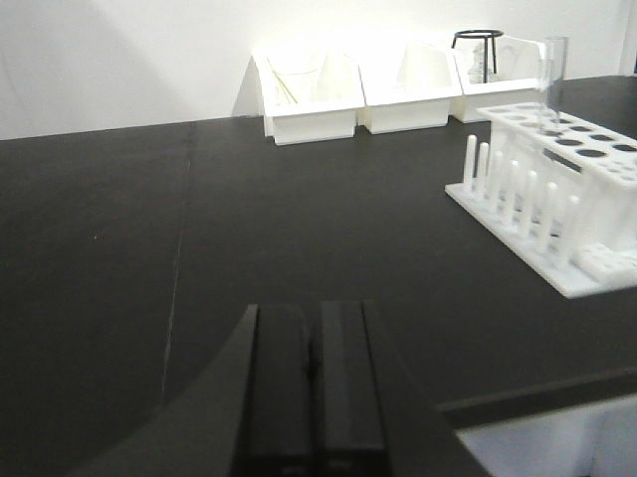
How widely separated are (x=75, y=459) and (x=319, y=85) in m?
0.783

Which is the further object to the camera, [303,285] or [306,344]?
[303,285]

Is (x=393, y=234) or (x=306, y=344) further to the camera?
(x=393, y=234)

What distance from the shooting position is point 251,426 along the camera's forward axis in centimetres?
8.0

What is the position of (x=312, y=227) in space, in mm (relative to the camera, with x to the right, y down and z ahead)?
(5, 10, 542)

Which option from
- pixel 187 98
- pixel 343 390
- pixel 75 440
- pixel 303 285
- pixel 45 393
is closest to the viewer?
pixel 343 390

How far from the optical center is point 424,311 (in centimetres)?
39.9

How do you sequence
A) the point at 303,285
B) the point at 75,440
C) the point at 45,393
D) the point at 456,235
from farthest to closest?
the point at 456,235 → the point at 303,285 → the point at 45,393 → the point at 75,440

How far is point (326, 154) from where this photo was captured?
744 mm

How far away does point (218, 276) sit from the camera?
0.464 m

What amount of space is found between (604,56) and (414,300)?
0.943 meters

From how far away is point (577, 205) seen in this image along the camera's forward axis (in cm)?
41.3

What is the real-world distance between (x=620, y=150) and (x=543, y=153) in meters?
0.060

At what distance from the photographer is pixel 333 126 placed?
0.796 metres

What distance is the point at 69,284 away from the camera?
0.467m

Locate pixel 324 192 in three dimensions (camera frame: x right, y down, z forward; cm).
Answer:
(2.2, -3.2, 62.0)

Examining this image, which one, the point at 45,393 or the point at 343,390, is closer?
the point at 343,390

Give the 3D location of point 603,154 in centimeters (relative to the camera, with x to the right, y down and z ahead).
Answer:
(24.9, -5.4, 41.6)

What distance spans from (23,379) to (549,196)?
0.445m

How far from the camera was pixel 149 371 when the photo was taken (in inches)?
14.19

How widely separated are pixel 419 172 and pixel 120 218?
38.4cm

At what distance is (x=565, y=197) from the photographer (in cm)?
43.0

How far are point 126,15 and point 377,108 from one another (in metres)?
0.473
